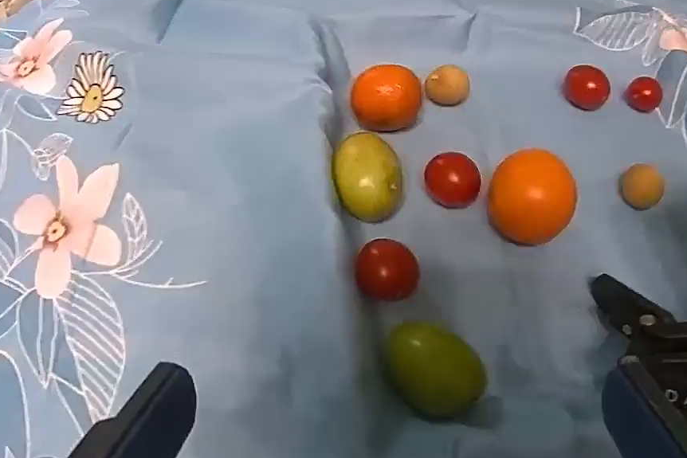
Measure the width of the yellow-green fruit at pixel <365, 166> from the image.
Approx. 0.033 meters.

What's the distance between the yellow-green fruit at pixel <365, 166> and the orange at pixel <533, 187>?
Approx. 0.079 meters.

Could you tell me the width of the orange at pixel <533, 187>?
Approx. 0.042 meters.

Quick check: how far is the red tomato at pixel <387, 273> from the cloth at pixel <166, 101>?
Approx. 0.187 meters.

